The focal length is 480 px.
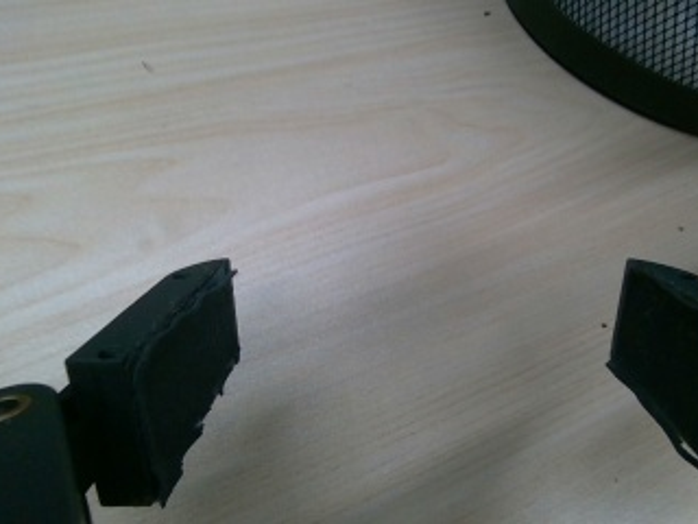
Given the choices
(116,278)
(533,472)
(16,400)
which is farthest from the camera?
(116,278)

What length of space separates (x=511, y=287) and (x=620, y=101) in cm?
10.1

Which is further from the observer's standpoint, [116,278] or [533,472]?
[116,278]

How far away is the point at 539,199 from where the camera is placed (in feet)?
0.505

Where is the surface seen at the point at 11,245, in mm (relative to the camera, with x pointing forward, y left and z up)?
(137, 92, 4)

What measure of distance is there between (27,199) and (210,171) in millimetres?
52

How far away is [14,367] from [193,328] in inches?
2.73

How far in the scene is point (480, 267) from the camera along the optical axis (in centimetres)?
14.0

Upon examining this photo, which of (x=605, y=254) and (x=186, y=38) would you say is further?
(x=186, y=38)

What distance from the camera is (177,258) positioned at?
0.450 ft

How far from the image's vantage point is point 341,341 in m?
0.127

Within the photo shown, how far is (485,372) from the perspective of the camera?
0.124 meters

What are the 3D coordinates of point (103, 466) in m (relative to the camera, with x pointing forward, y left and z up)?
(0.069, 0.034, -0.029)

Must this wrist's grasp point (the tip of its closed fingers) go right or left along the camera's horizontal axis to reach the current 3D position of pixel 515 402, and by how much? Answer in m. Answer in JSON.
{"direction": "right", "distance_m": 0.025}

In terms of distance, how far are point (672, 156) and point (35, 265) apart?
0.212 m

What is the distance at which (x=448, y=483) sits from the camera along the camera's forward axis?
110 mm

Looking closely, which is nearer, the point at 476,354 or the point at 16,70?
the point at 476,354

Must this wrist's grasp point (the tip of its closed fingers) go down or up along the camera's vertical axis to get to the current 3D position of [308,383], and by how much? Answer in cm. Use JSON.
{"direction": "down", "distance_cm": 2.3}

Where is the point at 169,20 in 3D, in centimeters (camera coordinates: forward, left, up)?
(18.8, 6.9, 9.3)

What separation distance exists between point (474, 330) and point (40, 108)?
15.6cm

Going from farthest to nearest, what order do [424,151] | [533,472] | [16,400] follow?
1. [424,151]
2. [533,472]
3. [16,400]

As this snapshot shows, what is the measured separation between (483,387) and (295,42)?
14.6 centimetres

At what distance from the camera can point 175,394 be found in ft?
0.247

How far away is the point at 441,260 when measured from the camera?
0.461 ft

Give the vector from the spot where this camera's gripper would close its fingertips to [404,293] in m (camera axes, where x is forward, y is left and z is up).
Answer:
(0.022, 0.003, -0.001)

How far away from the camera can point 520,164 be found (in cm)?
16.1

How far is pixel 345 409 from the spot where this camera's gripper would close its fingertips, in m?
0.035
